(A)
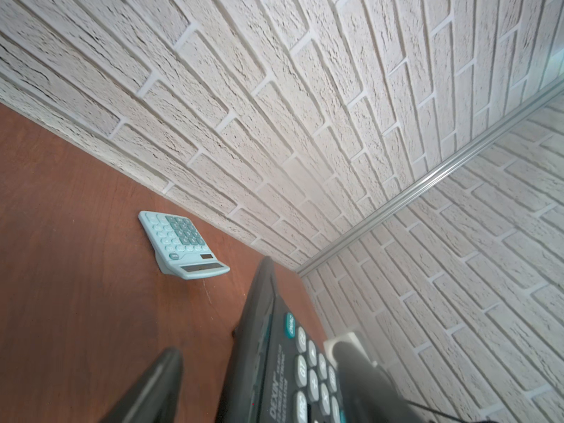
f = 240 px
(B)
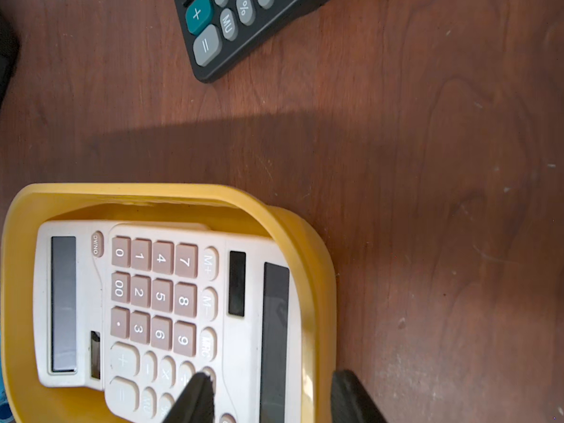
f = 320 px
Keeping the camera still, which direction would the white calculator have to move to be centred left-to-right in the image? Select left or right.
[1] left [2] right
2

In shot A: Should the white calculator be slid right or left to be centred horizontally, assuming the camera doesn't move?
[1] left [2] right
2

